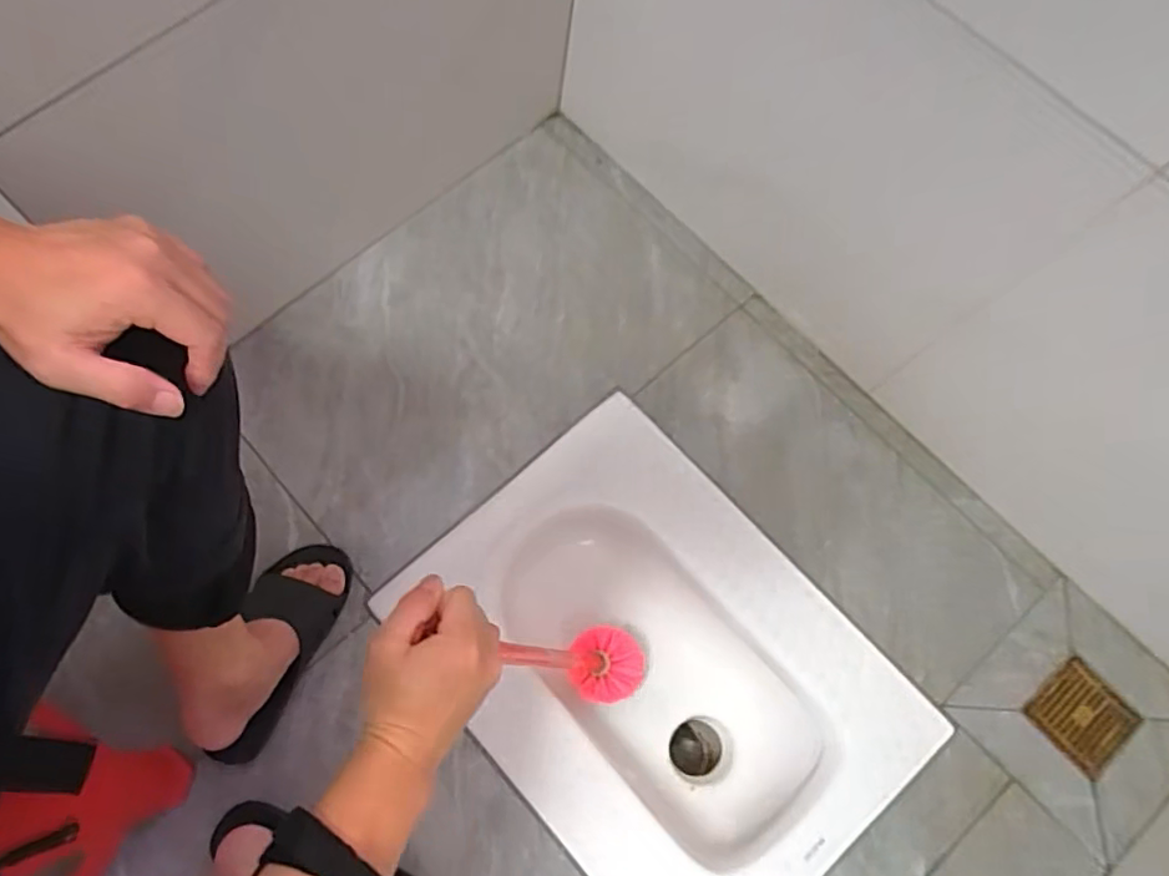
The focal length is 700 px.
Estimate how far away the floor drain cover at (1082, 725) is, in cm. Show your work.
Endpoints: (1042, 681), (1118, 754)
Physical size ≈ 11.9 cm
Size in pixels = √((1118 - 1042)² + (754 - 681)²) = 105 px
Depth = focal length · physical size / size in pixels = 700 · 11.9 / 105 = 79.3 cm
